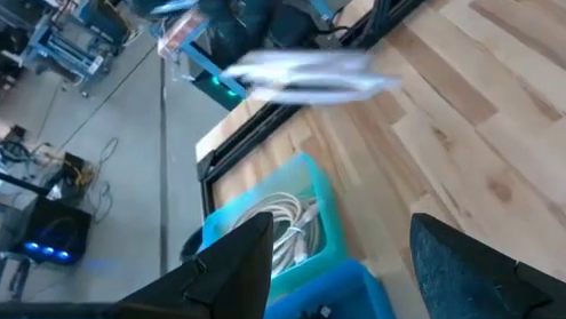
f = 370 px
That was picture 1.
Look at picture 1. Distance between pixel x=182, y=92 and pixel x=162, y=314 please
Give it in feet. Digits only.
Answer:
12.6
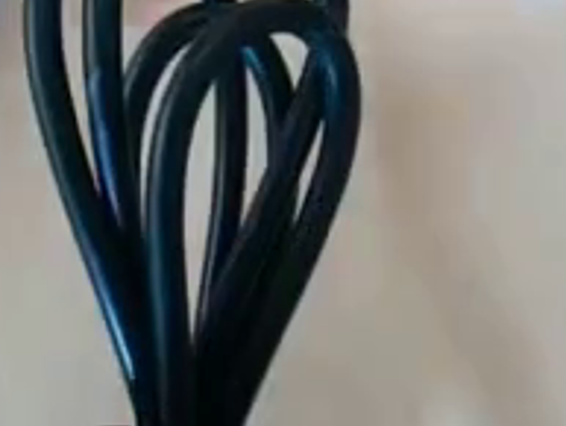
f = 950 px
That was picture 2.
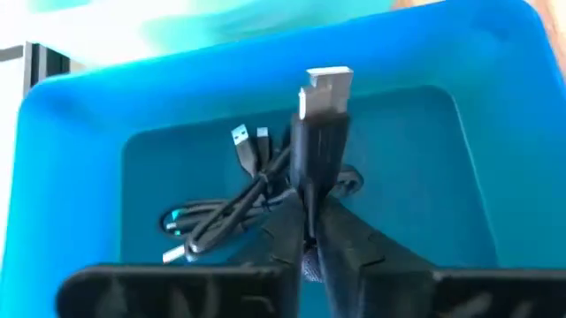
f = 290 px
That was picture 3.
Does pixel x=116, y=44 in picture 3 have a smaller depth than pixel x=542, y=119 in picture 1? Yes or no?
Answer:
yes
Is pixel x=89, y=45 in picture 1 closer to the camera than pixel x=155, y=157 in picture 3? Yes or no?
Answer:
no
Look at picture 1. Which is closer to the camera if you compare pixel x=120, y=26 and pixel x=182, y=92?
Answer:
pixel x=182, y=92
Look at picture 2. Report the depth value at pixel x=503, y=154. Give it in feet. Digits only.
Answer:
0.6
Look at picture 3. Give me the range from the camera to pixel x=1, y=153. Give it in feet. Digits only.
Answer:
0.7
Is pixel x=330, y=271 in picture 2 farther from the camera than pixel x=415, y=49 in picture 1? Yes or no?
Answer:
no
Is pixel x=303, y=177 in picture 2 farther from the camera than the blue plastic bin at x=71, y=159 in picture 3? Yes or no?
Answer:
no
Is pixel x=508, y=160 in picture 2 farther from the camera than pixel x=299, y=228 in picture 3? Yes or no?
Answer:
yes
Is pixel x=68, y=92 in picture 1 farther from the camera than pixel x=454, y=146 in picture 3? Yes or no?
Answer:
yes
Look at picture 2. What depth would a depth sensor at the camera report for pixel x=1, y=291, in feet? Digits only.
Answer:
0.6
